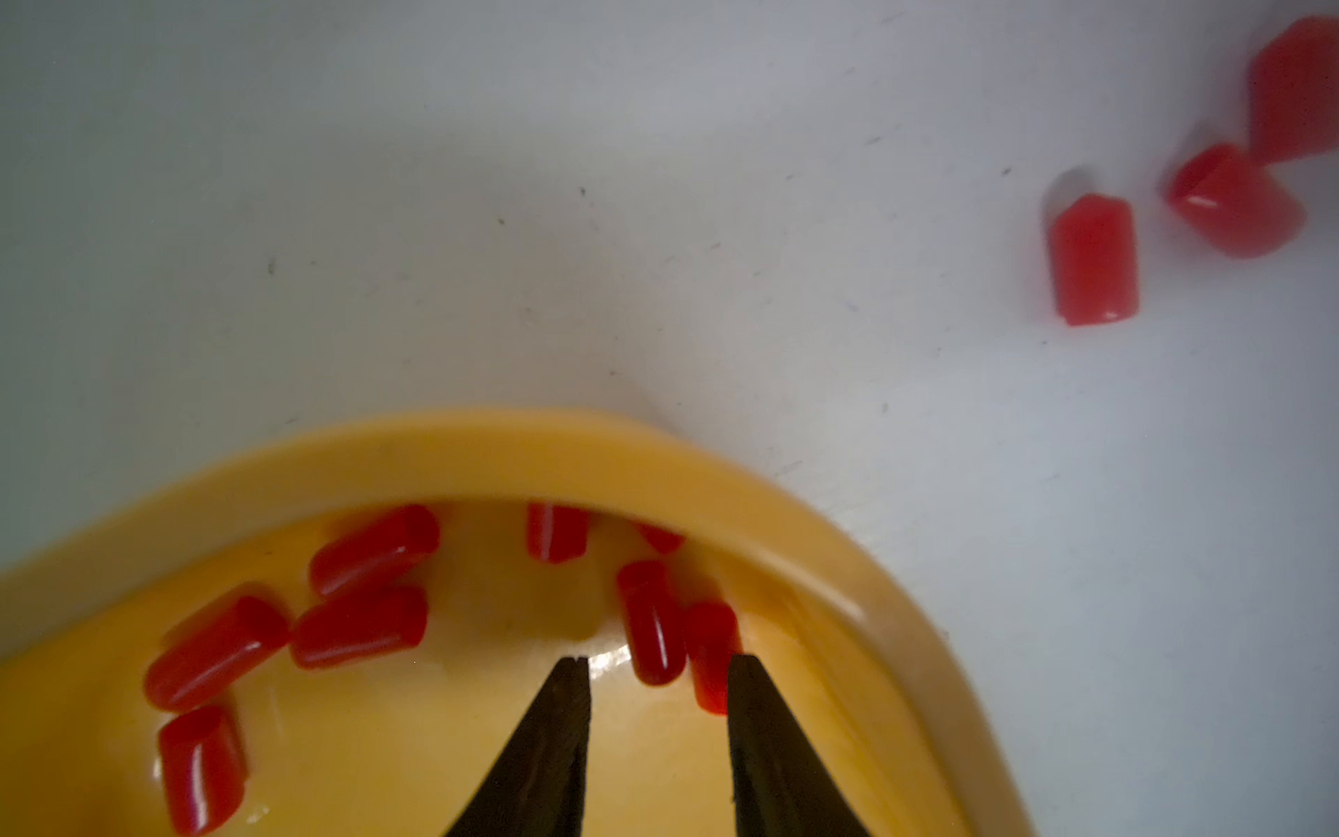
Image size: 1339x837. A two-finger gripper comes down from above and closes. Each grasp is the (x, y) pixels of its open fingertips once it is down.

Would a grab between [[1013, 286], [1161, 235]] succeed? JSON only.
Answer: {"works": true}

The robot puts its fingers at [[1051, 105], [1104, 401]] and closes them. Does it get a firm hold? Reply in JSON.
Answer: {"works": true}

